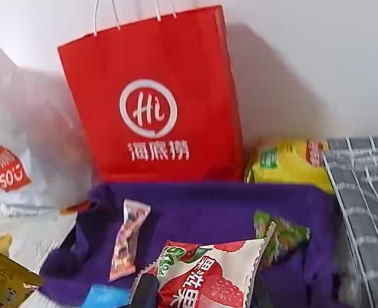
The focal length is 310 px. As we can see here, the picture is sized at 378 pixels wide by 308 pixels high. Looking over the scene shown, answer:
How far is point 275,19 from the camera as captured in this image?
41.8cm

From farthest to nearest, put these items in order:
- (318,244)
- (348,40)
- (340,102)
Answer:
(340,102) > (348,40) > (318,244)

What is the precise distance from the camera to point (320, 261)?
0.275 metres

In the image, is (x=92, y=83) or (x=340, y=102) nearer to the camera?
(x=92, y=83)

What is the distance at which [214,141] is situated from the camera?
409 mm

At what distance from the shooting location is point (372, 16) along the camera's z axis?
37.6 cm

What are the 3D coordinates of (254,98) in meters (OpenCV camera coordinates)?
(0.106, -0.092, 0.487)

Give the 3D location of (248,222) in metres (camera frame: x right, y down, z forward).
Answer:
(0.079, 0.090, 0.393)

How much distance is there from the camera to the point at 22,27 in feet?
1.602

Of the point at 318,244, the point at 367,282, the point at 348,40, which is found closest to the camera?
the point at 367,282

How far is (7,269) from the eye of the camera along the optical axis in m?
0.144

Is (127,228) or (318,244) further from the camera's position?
(127,228)

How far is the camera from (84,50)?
0.384 meters

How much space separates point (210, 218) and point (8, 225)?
0.386 meters

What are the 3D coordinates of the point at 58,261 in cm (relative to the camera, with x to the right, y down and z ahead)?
(-17.0, 13.2, 35.0)

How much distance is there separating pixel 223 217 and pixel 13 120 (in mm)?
348

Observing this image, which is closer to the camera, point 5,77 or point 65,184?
point 5,77

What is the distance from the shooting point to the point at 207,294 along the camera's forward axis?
3.88 inches

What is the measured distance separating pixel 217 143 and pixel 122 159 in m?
0.154

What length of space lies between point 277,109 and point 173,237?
0.265 metres

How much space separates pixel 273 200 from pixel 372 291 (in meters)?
0.199

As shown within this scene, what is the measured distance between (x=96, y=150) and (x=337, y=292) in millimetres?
391

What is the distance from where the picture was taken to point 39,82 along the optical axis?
0.540m
